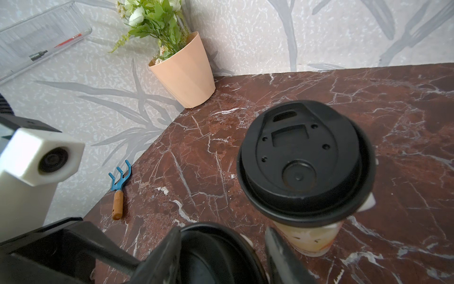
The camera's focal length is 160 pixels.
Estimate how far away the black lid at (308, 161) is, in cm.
9.7
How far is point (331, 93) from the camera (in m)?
0.368
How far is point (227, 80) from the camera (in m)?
0.644
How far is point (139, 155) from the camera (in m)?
0.626
